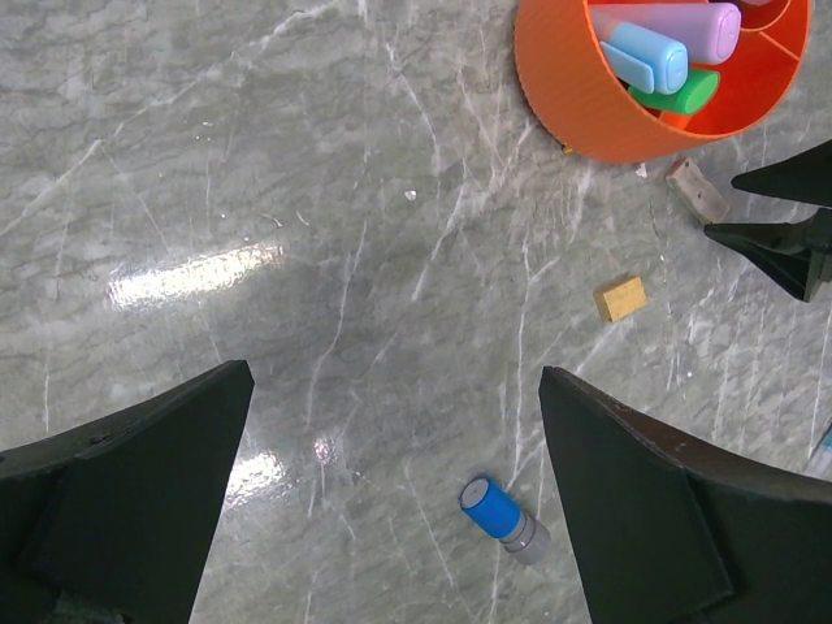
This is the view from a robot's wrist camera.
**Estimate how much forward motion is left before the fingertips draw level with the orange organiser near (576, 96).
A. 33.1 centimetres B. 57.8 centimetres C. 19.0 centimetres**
C. 19.0 centimetres

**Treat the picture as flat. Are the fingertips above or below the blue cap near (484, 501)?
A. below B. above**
B. above

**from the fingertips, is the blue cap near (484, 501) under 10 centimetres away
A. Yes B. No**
B. No

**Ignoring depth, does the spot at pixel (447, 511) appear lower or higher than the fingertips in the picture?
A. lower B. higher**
A. lower

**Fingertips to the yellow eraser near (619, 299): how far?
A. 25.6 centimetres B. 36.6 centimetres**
A. 25.6 centimetres

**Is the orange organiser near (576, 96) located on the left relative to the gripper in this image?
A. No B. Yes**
A. No

